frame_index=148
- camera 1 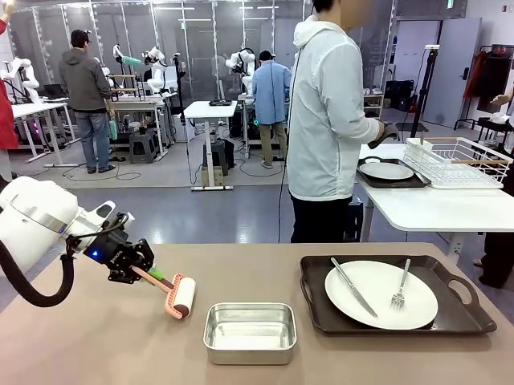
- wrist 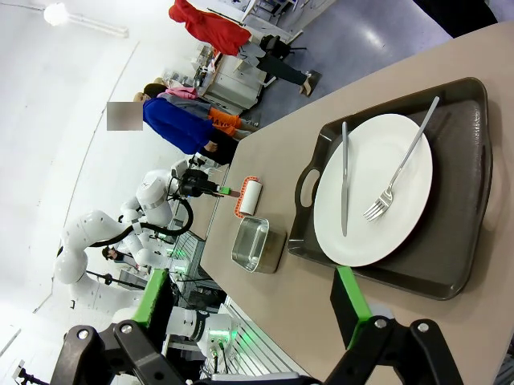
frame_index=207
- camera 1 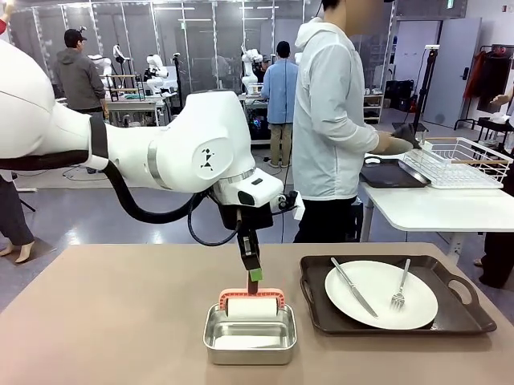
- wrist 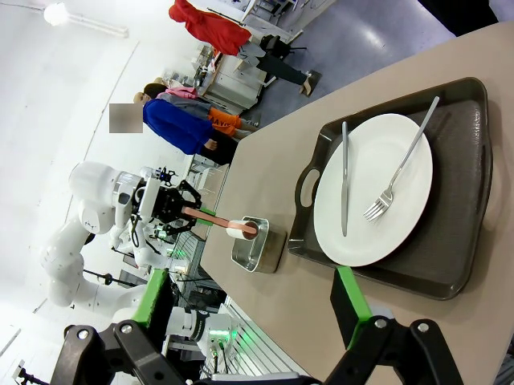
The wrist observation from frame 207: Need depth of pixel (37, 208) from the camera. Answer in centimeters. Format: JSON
{"result_cm": 375.1}

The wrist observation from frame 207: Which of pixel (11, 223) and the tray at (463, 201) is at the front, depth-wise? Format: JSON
{"result": "tray at (463, 201)"}

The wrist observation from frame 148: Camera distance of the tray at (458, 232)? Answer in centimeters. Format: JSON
{"result_cm": 29.4}

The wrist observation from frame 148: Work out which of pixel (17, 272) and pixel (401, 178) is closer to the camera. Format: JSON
{"result": "pixel (401, 178)"}

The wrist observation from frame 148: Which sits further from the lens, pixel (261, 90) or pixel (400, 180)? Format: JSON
{"result": "pixel (261, 90)"}

